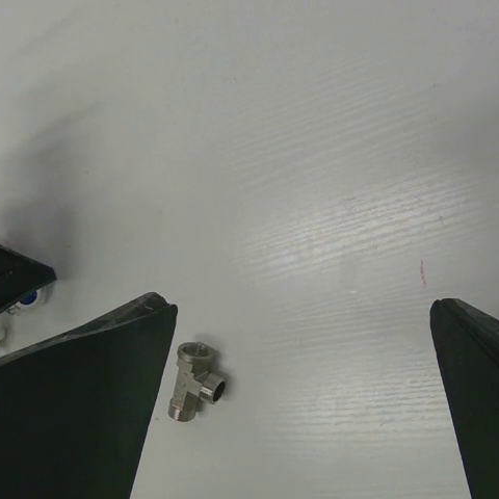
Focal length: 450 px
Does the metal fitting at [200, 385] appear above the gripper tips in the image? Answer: No.
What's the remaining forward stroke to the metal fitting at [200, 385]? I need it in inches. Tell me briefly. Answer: Something like 1.8 inches.
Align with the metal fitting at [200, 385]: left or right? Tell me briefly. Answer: The answer is left.
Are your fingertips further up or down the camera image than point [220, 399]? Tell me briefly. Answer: The fingertips are further up in the camera image.
